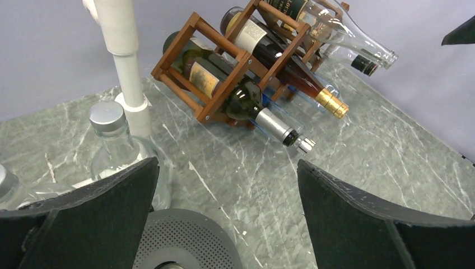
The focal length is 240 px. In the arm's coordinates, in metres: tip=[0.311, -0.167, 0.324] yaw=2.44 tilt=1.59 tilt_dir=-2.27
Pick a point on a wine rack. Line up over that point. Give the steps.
Wine rack: at (165, 74)
Spot straight below the gripper: (207, 260)
Gap right in the picture ≈ -0.099 m
Gap up in the picture ≈ 0.255 m
Picture right, in the arm's axes = (cos(yaw), sin(yaw)) = (cos(2.44), sin(2.44)) = (-0.764, 0.645)
Picture up, in the arm's axes = (-sin(yaw), cos(yaw)) = (-0.645, -0.764)
Move = gap right · picture right + gap up · picture up = -0.099 · (-0.764, 0.645) + 0.255 · (-0.645, -0.764) = (-0.089, -0.259) m
New position = tip + move = (0.311, -0.167) + (-0.089, -0.259) = (0.222, -0.426) m
Distance to move = √((-0.089)² + (-0.259)²) = 0.274 m
Lined up before moving (within 0.02 m)? 0.274 ≥ 0.02, so no
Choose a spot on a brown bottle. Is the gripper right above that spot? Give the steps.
Brown bottle: at (256, 39)
Spot straight below the gripper: (207, 260)
Gap right in the picture ≈ 0.057 m
Gap up in the picture ≈ 0.380 m
Picture right, in the arm's axes = (cos(yaw), sin(yaw)) = (cos(2.44), sin(2.44)) = (-0.764, 0.645)
Picture up, in the arm's axes = (-sin(yaw), cos(yaw)) = (-0.645, -0.764)
Move = gap right · picture right + gap up · picture up = 0.057 · (-0.764, 0.645) + 0.380 · (-0.645, -0.764) = (-0.289, -0.254) m
New position = tip + move = (0.311, -0.167) + (-0.289, -0.254) = (0.022, -0.421) m
Distance to move = √((-0.289)² + (-0.254)²) = 0.385 m
Lined up (within 0.02 m)? 0.385 ≥ 0.02, so no
